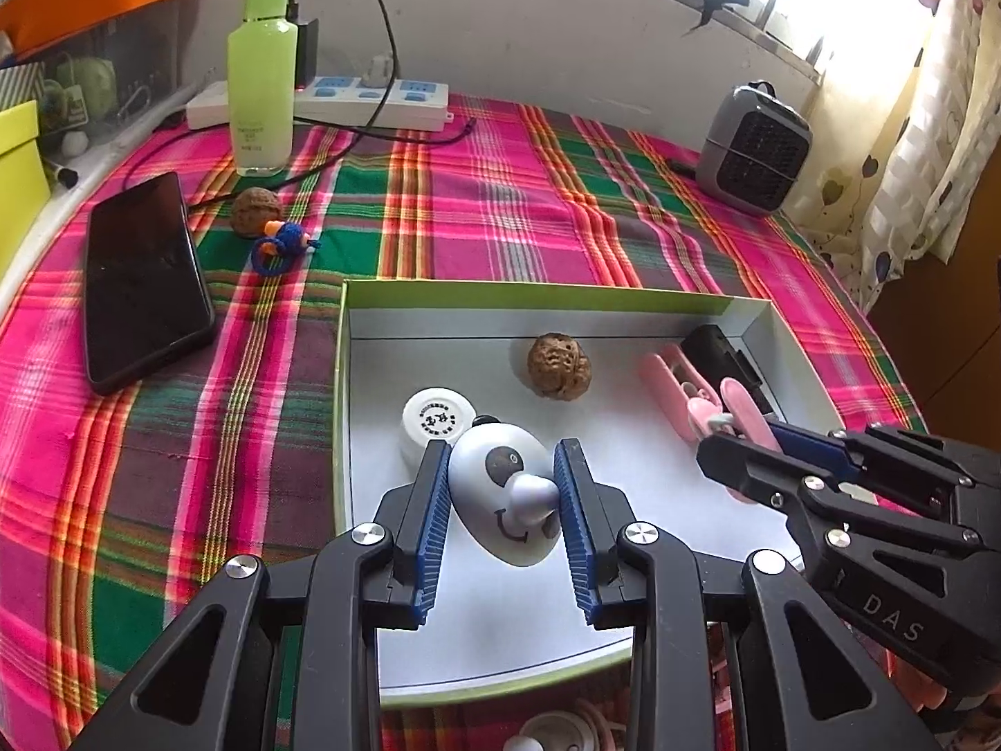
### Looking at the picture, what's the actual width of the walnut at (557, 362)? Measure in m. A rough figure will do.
0.03 m

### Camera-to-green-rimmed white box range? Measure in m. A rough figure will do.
0.12 m

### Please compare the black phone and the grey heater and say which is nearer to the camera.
The black phone

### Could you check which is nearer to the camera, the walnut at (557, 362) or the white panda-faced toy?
The white panda-faced toy

